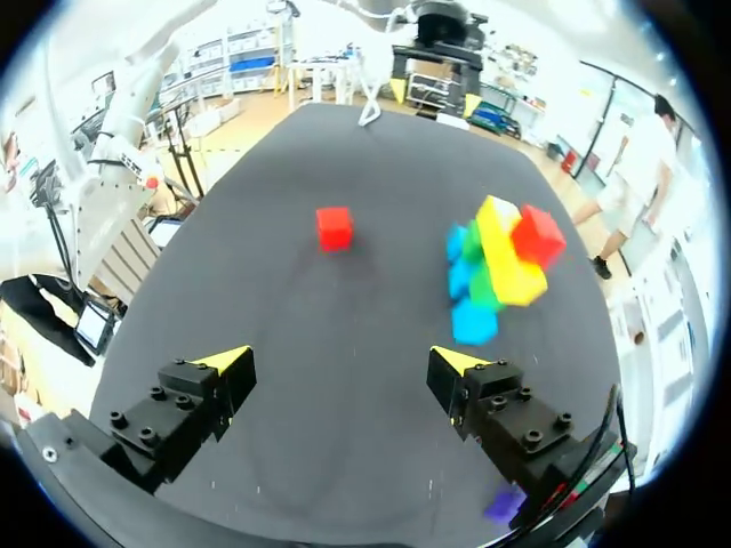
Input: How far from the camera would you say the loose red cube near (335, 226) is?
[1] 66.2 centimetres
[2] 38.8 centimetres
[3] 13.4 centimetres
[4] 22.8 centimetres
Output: 4
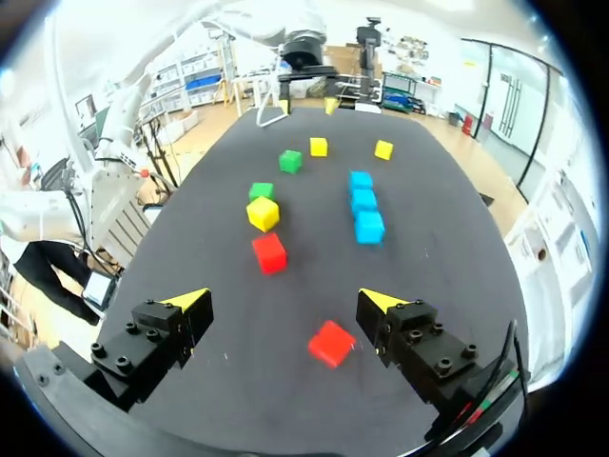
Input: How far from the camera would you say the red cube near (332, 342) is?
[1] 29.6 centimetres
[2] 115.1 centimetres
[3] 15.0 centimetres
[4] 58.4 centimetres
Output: 3
